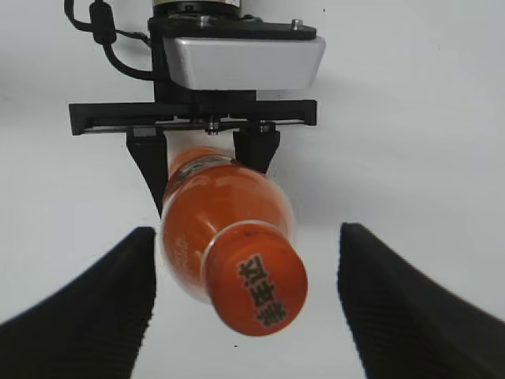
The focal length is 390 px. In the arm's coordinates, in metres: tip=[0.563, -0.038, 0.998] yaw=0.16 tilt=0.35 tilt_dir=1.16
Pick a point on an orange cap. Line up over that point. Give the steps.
Orange cap: pixel (256, 287)
Spot straight below the gripper: (250, 256)
Offset right in the picture ≈ -0.001 m
Offset up in the picture ≈ -0.005 m
Picture right, in the arm's axes = (cos(yaw), sin(yaw)) = (cos(0.16), sin(0.16)) = (0.987, 0.159)
Picture up, in the arm's axes = (-sin(yaw), cos(yaw)) = (-0.159, 0.987)
Move = offset right · picture right + offset up · picture up = -0.001 · (0.987, 0.159) + (-0.005) · (-0.159, 0.987) = (0.000, -0.005) m
New position = tip + move = (0.563, -0.038) + (0.000, -0.005) = (0.563, -0.043) m
Length of the move = √(0.000² + (-0.005)²) = 0.005 m
Already lined up (within 0.02 m)? 0.005 < 0.02, so yes
